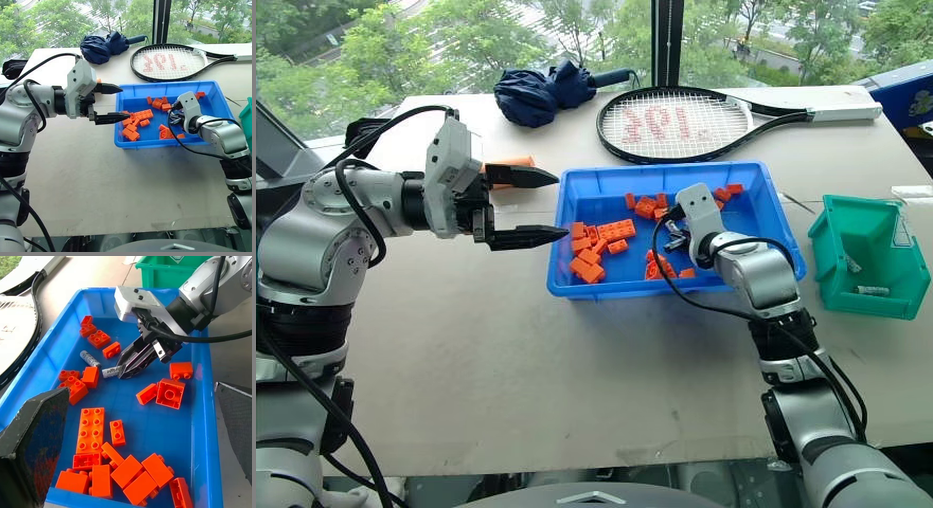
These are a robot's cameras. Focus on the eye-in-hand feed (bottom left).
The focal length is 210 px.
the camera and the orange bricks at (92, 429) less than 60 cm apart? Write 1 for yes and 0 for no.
1

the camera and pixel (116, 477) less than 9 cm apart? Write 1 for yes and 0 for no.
0

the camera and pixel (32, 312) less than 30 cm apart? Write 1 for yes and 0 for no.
0

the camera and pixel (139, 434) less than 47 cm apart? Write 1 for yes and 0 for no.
1

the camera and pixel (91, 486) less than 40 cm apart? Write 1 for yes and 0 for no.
1

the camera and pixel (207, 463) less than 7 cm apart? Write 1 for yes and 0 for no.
0

